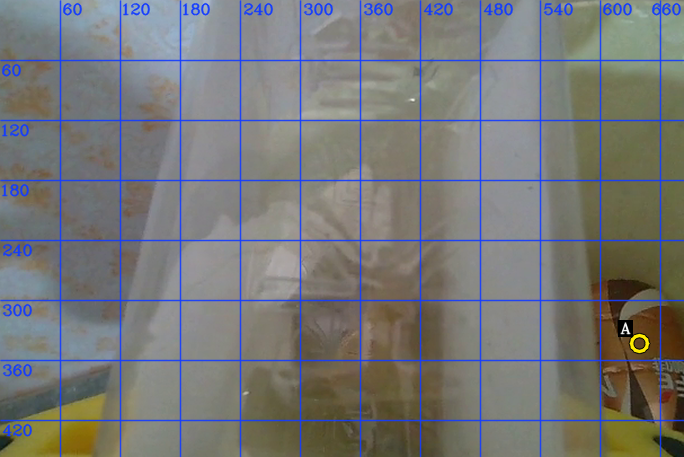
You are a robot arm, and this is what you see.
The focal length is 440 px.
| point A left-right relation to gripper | Right |
